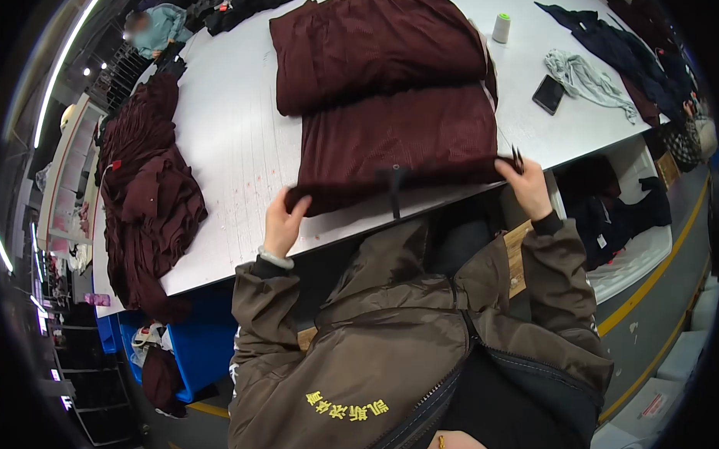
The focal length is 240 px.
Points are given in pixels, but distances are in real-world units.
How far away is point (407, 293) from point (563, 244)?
11.04 inches

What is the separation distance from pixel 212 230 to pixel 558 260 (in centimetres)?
77.1

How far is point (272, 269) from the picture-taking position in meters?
0.399

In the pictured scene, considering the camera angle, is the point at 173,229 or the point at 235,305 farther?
the point at 173,229

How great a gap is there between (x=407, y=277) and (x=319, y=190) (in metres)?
0.255

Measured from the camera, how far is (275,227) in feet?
1.227

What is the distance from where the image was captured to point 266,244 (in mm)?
376

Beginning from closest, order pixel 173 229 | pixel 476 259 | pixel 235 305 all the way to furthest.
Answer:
1. pixel 235 305
2. pixel 476 259
3. pixel 173 229

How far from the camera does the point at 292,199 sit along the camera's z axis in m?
0.377

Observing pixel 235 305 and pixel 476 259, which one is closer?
pixel 235 305

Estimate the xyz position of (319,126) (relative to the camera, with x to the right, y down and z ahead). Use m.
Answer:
(-0.095, -0.233, 0.526)

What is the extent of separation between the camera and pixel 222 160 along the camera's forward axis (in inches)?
24.28

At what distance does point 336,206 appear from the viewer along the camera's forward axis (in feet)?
1.352

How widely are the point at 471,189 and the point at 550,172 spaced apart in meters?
0.440

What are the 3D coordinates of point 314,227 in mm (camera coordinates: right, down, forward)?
(-94, 6, 493)

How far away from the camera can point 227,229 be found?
55.4 centimetres

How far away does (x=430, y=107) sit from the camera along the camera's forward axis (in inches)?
18.58

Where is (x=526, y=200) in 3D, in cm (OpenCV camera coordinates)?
(26.0, -3.6, 30.2)

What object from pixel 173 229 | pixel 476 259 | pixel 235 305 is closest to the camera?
pixel 235 305

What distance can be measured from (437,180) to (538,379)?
1.099ft

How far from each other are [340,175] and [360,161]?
5.0 cm

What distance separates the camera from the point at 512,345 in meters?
0.198
